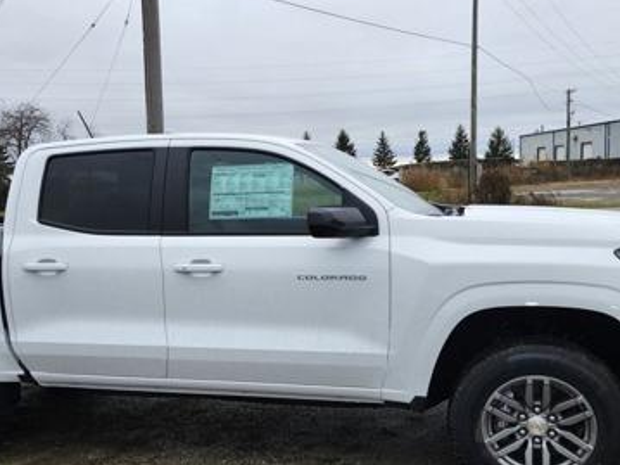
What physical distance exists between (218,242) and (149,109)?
894 centimetres

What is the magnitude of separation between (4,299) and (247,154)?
1584 mm

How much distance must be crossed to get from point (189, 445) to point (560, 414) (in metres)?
2.24

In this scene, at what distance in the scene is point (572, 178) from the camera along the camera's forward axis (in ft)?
221

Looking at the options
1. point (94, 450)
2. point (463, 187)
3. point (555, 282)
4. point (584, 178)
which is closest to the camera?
point (555, 282)

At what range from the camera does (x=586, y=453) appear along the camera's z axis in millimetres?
3976

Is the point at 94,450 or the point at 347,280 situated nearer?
the point at 347,280

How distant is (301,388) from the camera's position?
4.33 meters

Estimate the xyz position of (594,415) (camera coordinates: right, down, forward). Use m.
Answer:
(1.30, 0.84, 3.95)

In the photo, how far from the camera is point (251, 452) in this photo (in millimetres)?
4964

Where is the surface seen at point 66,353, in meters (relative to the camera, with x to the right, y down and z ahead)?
(-1.34, 0.66, 4.61)

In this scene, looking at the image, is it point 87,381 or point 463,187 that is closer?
point 87,381

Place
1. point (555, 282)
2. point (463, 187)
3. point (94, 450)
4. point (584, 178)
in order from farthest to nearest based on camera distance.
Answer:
1. point (584, 178)
2. point (463, 187)
3. point (94, 450)
4. point (555, 282)

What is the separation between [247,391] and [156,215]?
1.06 meters

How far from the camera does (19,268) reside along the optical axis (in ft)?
15.2

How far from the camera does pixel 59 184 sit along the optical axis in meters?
4.77

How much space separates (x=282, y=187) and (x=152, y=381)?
1.25 m

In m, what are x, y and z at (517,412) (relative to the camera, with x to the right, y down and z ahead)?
(0.98, 0.85, 4.07)

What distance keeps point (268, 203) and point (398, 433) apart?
1.81 m

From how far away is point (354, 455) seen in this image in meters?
4.88

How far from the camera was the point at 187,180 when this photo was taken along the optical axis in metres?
4.58

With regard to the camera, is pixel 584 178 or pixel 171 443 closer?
pixel 171 443

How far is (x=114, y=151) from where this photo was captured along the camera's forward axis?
4.74 meters
